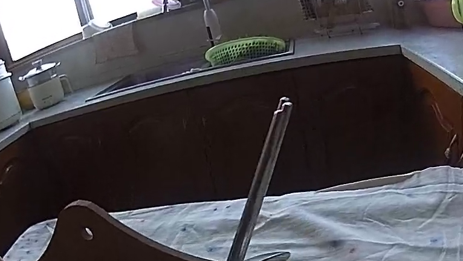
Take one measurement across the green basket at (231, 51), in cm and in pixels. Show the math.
Actual size ≈ 28.8 cm
Edges: (205, 58), (284, 41)
Size in pixels = sqrt((284 - 205)^2 + (58 - 41)^2) = 81 px
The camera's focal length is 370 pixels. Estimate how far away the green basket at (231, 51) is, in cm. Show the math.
Distance from the camera = focal length * actual size / size in pixels = 370 * 28.8 / 81 = 131.6 cm
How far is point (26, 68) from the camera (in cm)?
195.4
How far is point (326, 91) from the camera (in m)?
1.109
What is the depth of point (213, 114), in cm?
122.1
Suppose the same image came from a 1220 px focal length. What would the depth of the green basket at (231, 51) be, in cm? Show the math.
Distance from the camera = focal length * actual size / size in pixels = 1220 * 28.8 / 81 = 433.8 cm
